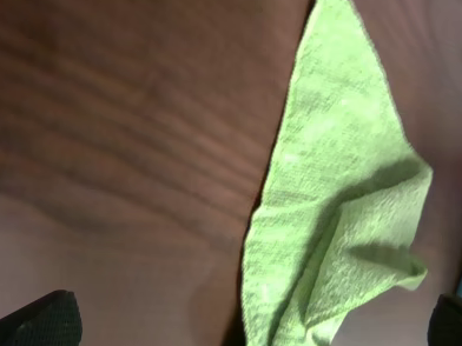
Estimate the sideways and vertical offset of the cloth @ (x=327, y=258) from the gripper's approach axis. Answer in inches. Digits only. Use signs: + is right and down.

2.1, 3.9

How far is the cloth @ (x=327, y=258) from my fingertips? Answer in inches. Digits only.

7.2

